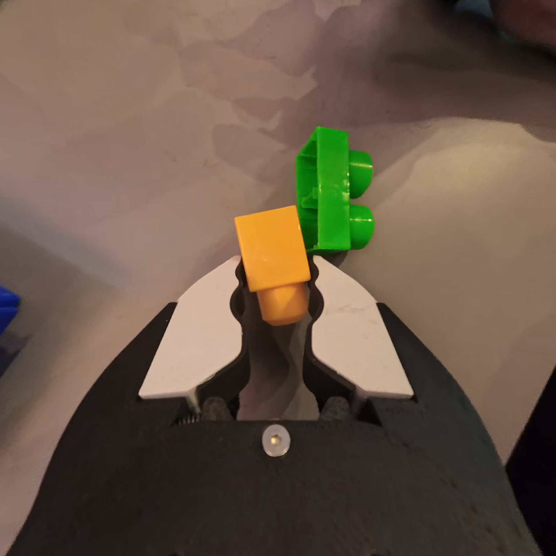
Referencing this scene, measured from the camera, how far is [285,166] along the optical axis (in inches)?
5.96

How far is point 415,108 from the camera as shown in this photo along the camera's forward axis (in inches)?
6.52

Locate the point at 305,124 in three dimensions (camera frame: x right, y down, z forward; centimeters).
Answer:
(1.8, -10.1, 15.4)

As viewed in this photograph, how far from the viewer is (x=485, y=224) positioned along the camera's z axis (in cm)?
17.3

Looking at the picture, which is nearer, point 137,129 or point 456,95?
point 137,129

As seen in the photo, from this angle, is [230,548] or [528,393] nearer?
[230,548]

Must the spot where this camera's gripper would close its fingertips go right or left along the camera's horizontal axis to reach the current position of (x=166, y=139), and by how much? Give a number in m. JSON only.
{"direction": "left", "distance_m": 0.067}

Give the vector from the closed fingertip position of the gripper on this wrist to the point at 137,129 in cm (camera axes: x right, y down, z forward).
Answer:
(-8.3, -7.8, -0.5)

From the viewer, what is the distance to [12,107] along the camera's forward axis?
12.8 cm

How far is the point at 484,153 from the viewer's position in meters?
0.174

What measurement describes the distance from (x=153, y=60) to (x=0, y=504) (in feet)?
0.859

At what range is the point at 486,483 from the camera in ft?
0.152

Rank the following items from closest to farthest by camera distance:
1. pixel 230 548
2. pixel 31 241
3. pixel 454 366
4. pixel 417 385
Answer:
pixel 230 548 < pixel 417 385 < pixel 31 241 < pixel 454 366

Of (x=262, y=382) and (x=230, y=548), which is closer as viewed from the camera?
(x=230, y=548)

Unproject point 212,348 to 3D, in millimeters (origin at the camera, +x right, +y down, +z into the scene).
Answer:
(-21, 22, 73)

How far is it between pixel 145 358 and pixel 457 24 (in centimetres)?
28.9

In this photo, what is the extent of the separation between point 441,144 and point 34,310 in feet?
0.917

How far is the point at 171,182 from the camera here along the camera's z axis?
0.462 ft

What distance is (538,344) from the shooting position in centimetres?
17.9

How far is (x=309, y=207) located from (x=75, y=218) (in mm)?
134

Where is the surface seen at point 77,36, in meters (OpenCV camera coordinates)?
(-0.115, -0.138, 0.134)

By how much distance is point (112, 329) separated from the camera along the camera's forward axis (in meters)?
0.135

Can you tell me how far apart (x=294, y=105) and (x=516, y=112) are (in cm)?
17.3

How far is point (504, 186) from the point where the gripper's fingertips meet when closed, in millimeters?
184

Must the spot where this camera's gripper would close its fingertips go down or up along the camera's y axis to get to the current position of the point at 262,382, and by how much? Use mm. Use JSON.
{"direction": "down", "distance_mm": 76}

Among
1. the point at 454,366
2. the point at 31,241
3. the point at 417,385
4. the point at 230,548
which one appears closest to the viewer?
the point at 230,548

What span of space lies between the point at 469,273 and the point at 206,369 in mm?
194
